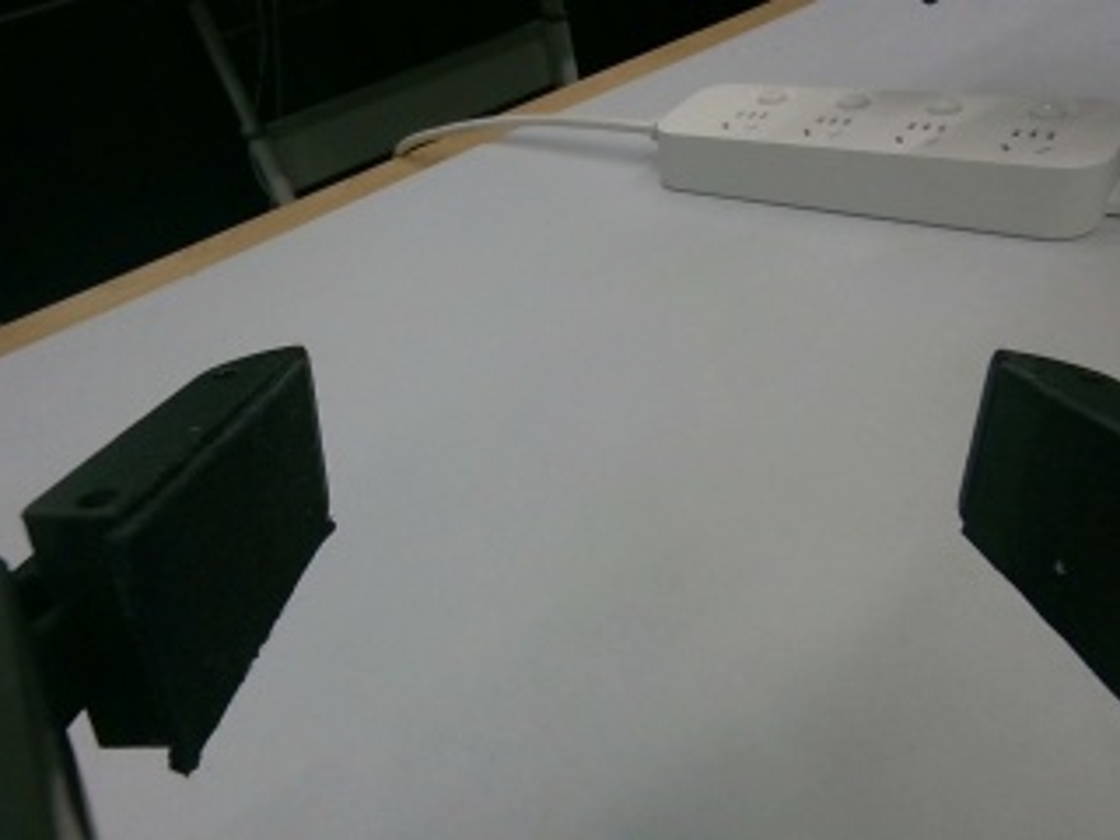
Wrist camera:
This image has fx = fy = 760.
What length does the white power strip have?
19.9 cm
